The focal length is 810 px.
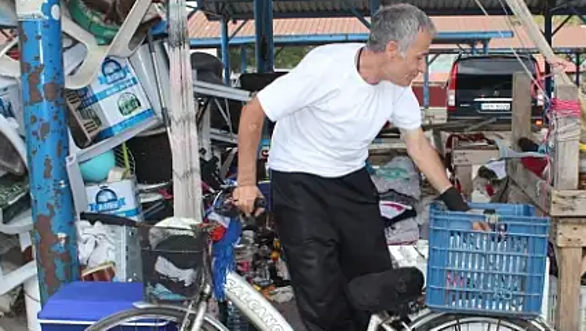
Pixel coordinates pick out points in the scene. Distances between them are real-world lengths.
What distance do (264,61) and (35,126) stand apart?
26.2ft

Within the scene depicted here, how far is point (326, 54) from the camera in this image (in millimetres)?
3220

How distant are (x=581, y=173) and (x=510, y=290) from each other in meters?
1.30

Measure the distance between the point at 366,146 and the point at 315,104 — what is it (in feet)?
1.07

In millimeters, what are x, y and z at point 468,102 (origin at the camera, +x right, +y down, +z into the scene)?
(2916, -1046, 13350)

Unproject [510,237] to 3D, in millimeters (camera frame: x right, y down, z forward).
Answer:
(793, 263, 2892)

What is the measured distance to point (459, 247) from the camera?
2.93 m

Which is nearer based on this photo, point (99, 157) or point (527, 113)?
point (99, 157)

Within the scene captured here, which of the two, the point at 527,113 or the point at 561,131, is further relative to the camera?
the point at 527,113

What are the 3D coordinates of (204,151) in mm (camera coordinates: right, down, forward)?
(-562, -91, 5220)

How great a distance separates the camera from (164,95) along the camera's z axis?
4.76m

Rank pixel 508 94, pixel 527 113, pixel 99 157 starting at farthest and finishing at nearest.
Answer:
pixel 508 94 > pixel 527 113 > pixel 99 157

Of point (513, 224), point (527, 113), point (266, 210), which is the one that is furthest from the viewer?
point (527, 113)

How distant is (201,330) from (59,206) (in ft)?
4.41

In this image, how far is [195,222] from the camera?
320 cm

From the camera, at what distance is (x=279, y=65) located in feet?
139

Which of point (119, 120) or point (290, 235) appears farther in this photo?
point (119, 120)

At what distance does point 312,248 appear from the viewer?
3.30 metres

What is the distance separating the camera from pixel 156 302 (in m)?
3.21

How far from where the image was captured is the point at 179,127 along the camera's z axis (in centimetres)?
405

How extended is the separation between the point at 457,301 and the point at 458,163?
3300 mm

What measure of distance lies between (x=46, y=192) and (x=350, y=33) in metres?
21.7

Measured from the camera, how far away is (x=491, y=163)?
555 cm
